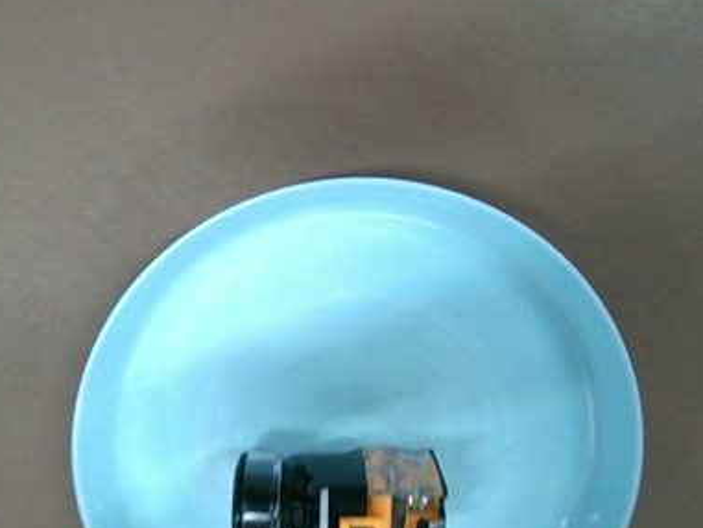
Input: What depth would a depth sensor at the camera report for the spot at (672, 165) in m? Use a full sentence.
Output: The camera sees the spot at (672, 165) at a depth of 0.238 m.
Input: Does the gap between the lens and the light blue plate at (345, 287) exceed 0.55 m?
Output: nope
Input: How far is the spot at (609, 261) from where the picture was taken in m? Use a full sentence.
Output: The spot at (609, 261) lies at roughly 0.242 m from the camera.
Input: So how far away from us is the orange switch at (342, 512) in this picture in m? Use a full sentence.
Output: The distance from the camera to the orange switch at (342, 512) comes out to 0.211 m.
